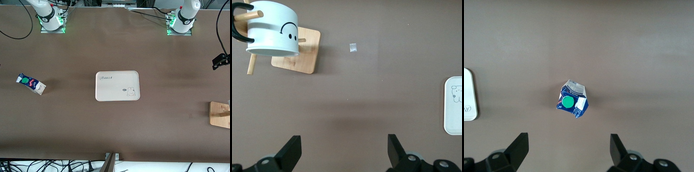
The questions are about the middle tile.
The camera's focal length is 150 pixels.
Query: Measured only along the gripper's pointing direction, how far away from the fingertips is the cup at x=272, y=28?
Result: 4.3 inches.
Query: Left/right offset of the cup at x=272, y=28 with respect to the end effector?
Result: 5.4 inches left.
